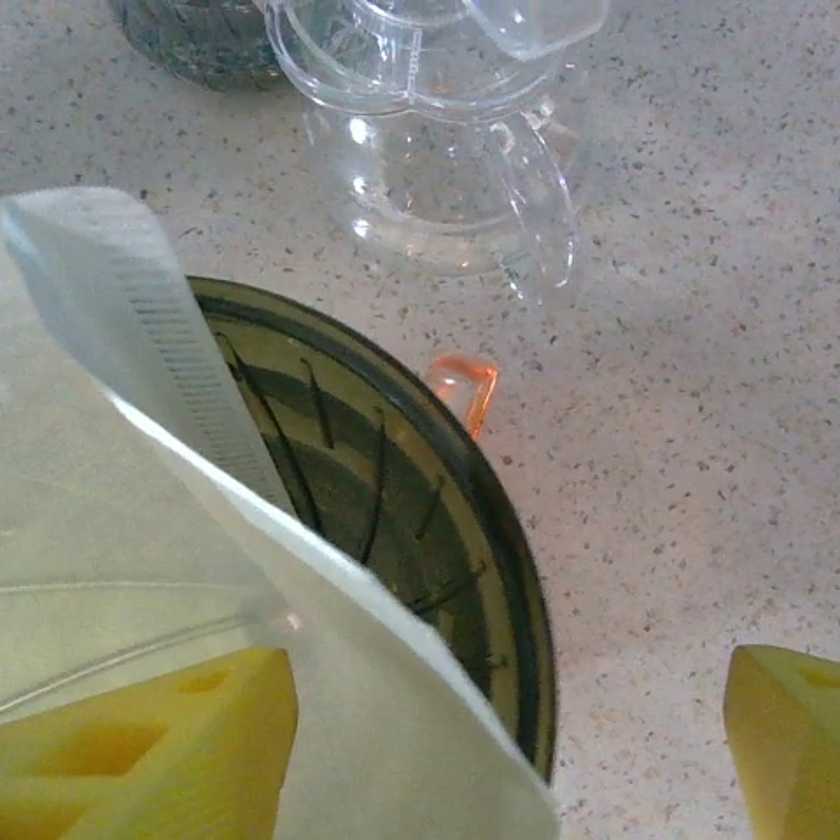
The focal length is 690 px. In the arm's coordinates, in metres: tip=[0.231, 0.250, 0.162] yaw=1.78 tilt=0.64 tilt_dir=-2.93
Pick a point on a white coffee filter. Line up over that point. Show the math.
White coffee filter: pixel (97, 525)
Going straight down, the gripper lands at: (509, 681)
Gap right in the image ≈ -0.068 m
Gap up in the image ≈ 0.022 m
Image right, in the arm's axes = (cos(yaw), sin(yaw)) = (cos(1.78), sin(1.78)) = (-0.208, 0.978)
Image up, in the arm's axes = (-sin(yaw), cos(yaw)) = (-0.978, -0.208)
Move = gap right × image right + gap up × image up = -0.068 × (-0.208, 0.978) + 0.022 × (-0.978, -0.208) = (-0.007, -0.071) m
Target = tip + move = (0.231, 0.250) + (-0.007, -0.071) = (0.224, 0.179) m
Length of the move = √((-0.007)² + (-0.071)²) = 0.071 m
Lined up to begin with (within 0.02 m)? 0.071 ≥ 0.02, so no
